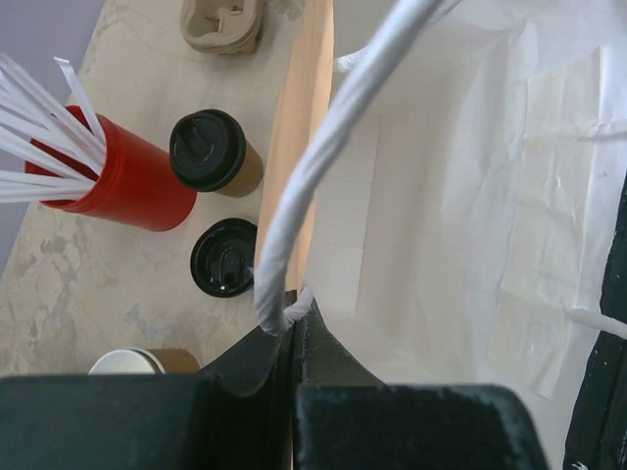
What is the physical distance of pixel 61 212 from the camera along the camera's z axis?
56.3 cm

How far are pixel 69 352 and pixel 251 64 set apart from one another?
1.540 ft

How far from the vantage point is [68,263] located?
0.546 meters

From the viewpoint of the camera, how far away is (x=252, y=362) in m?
0.080

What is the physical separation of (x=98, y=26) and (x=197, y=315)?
0.488m

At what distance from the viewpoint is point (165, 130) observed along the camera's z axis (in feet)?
1.755

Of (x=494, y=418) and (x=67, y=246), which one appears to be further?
(x=67, y=246)

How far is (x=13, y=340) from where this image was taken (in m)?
0.551

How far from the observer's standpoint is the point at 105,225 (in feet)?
1.767

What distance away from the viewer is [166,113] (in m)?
0.539

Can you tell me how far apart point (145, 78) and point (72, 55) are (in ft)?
0.451

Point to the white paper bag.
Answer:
(441, 196)

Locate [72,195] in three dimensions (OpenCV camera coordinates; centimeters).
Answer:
(-25.9, -4.5, 39.5)

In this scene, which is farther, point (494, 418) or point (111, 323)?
point (111, 323)

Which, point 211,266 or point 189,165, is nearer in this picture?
point 189,165

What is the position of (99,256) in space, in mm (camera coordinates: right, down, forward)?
(-311, 25, 534)

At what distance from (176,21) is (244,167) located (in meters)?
0.312

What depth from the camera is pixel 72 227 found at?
55.3cm
